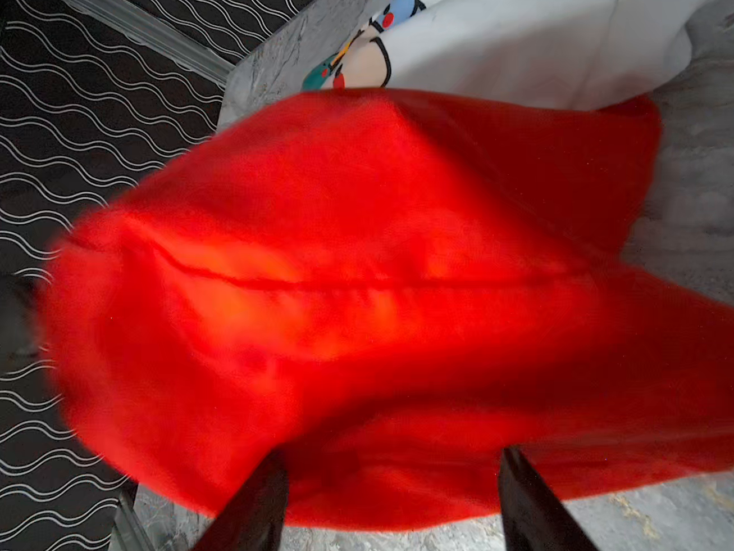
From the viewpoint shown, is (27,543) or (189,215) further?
(27,543)

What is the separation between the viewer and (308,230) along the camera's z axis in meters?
0.10

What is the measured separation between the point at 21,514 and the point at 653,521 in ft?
2.60

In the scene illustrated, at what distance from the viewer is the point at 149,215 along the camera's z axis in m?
0.10

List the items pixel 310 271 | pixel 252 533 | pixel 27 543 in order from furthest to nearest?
pixel 27 543
pixel 310 271
pixel 252 533

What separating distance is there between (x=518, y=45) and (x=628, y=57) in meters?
0.05

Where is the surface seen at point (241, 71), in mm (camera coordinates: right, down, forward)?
(-216, -331, 652)

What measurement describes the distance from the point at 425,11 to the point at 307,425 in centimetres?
19.3

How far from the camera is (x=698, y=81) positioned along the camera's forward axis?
0.17m

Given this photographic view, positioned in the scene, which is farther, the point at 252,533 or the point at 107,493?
the point at 107,493

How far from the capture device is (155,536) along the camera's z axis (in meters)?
0.55

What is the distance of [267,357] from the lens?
0.321 ft

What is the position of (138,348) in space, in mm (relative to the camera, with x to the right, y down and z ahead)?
(-60, 18, 105)

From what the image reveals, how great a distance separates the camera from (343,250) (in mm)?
95

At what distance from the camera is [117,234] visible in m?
0.10

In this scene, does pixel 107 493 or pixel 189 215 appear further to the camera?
pixel 107 493

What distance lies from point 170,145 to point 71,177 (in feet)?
0.52

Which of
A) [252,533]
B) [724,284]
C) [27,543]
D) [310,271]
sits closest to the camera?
[252,533]

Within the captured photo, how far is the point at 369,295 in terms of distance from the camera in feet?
0.30

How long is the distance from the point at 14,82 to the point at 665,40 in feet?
2.56

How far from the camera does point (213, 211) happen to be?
0.10m

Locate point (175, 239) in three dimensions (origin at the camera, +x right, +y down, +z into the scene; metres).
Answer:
(-0.047, -0.009, 0.097)

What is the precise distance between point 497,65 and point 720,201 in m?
0.12
